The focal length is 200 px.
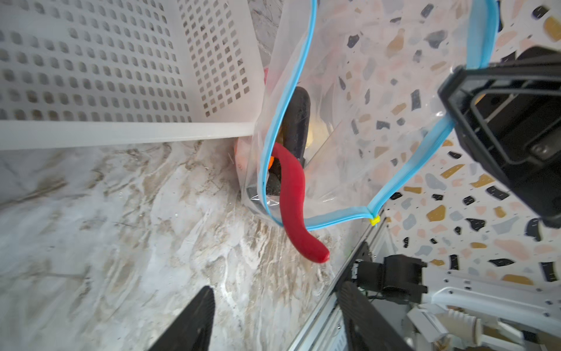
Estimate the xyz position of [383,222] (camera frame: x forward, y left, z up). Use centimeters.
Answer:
(70.4, -38.3, -12.7)

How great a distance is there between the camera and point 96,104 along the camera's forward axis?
0.670ft

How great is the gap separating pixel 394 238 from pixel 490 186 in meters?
0.307

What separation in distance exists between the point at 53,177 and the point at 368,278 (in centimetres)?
54.6

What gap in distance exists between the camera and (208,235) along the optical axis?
26.4cm

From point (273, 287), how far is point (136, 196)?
235 mm

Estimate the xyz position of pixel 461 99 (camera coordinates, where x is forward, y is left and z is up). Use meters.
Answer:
(0.111, -0.104, 0.045)

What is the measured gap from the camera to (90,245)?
0.185 m

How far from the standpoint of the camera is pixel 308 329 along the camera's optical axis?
36.7cm

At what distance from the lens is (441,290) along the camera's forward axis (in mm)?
369

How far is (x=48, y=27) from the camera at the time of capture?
0.186 m

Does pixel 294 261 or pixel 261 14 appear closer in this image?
pixel 294 261

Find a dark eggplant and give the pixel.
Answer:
(299, 115)

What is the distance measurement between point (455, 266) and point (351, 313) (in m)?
0.819

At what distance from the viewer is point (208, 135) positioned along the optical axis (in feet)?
0.565

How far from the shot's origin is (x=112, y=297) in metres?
0.190

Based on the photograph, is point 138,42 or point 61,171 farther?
point 138,42

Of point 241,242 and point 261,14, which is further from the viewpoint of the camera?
point 261,14
